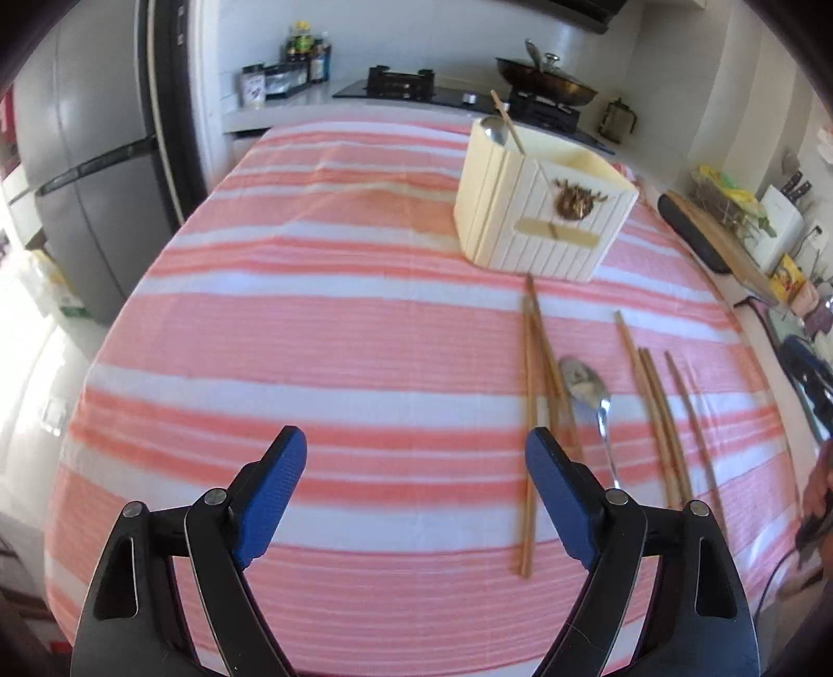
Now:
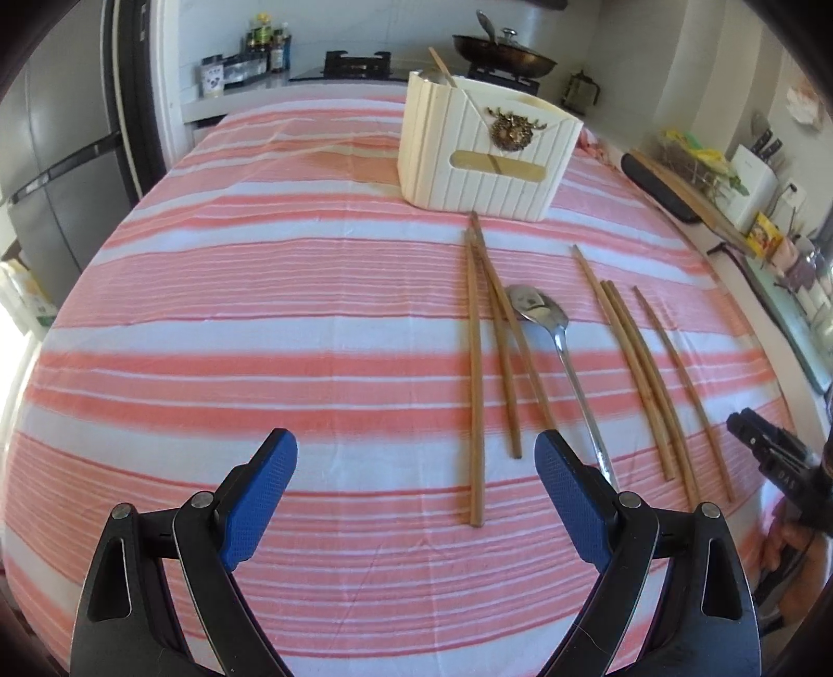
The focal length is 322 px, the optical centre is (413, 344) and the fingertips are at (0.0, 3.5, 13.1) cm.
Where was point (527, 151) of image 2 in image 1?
[585, 221]
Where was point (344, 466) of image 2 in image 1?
[424, 531]
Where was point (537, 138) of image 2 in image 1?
[596, 208]
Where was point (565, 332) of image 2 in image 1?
[606, 406]
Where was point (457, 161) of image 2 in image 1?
[520, 228]
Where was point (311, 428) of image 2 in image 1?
[392, 498]
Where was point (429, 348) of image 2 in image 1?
[494, 424]
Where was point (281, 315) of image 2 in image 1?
[356, 386]
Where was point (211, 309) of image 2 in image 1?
[281, 372]
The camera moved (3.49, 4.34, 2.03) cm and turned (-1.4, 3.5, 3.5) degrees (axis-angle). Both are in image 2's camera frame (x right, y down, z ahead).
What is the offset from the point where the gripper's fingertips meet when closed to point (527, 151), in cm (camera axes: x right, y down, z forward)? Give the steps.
In image 1: (585, 221)
Lens distortion: too large to triangulate
Depth by eye ~ 23.9 cm
Right of the camera ~ 10.2 cm
Down from the camera ~ -17.4 cm
Offset = (right, down, depth) - fingertips = (10.2, -17.4, 23.9) - (0.0, 3.5, 13.1) = (10.2, -20.9, 10.8) cm
Between the fingers? no
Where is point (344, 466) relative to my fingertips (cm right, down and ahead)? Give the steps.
In image 1: (424, 531)
Lens distortion: too large to triangulate
Depth by eye ~ 14.2 cm
Right of the camera ~ -3.3 cm
Down from the camera ~ 5.8 cm
Offset = (right, down, depth) - fingertips = (-3.3, 5.8, 14.2) - (0.0, 3.5, 13.1) = (-3.3, 2.3, 1.1) cm
Between the fingers? no
